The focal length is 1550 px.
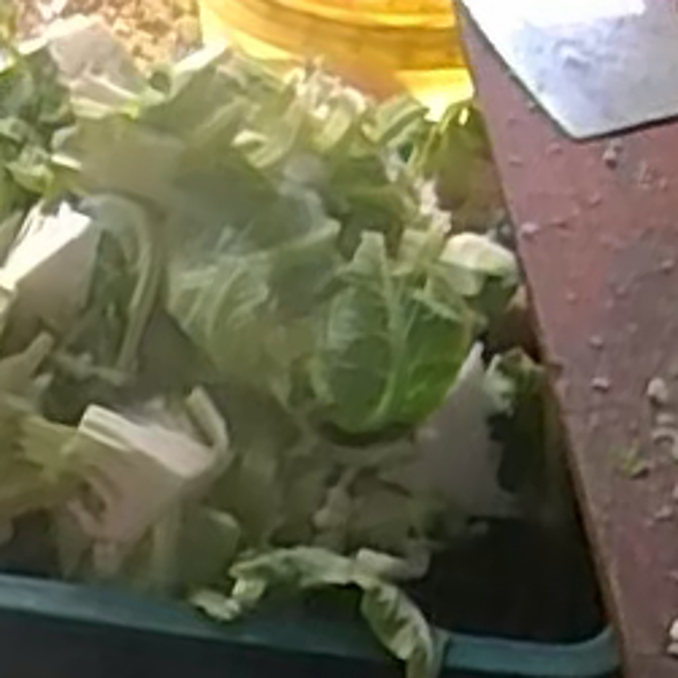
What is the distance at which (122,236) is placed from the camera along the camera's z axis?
0.681 m

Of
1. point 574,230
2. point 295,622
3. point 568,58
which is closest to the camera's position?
point 295,622

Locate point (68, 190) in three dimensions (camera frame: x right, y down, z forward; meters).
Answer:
(-0.128, -0.070, 0.728)

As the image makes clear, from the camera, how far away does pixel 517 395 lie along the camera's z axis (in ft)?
2.079

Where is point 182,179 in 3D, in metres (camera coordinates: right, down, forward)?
(-0.069, -0.070, 0.680)

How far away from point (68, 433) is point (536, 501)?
0.194 m

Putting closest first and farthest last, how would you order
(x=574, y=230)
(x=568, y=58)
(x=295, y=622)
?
(x=295, y=622)
(x=574, y=230)
(x=568, y=58)

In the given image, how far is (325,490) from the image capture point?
645 millimetres

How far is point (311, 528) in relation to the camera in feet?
2.109

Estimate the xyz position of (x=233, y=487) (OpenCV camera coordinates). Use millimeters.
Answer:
(-45, 63, 651)

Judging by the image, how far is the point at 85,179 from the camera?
0.720 m

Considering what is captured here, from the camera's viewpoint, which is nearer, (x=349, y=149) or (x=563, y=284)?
(x=563, y=284)

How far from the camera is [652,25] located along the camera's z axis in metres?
0.755

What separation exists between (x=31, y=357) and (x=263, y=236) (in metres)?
0.116

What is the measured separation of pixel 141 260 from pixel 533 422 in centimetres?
18.0

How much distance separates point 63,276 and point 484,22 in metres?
0.262

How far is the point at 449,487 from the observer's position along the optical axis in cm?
64.4

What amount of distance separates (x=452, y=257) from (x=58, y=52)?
233 mm

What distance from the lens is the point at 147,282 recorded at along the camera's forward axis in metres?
0.659

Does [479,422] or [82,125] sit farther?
[82,125]

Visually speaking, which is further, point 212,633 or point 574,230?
point 574,230

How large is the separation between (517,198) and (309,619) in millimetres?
214

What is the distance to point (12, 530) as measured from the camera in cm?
64.6
